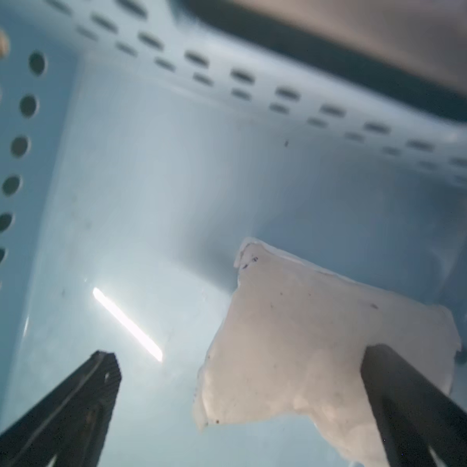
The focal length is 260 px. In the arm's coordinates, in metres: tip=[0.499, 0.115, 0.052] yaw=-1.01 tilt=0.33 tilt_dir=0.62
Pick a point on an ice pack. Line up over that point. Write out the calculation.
Ice pack: pixel (296, 343)
Where the gripper would land: (235, 368)
Offset right in the image ≈ 0.022 m
Offset up in the image ≈ 0.009 m
Image right, in the arm's axes = (cos(yaw), sin(yaw)) = (cos(-1.01), sin(-1.01)) = (0.532, -0.847)
Image up, in the arm's axes = (-sin(yaw), cos(yaw)) = (0.847, 0.532)
Move = offset right × image right + offset up × image up = 0.022 × (0.532, -0.847) + 0.009 × (0.847, 0.532) = (0.019, -0.014) m
New position = tip + move = (0.499, 0.115) + (0.019, -0.014) = (0.518, 0.101) m
Distance to move = √(0.019² + (-0.014)²) = 0.024 m
Lined up already (within 0.02 m)? 0.024 ≥ 0.02, so no
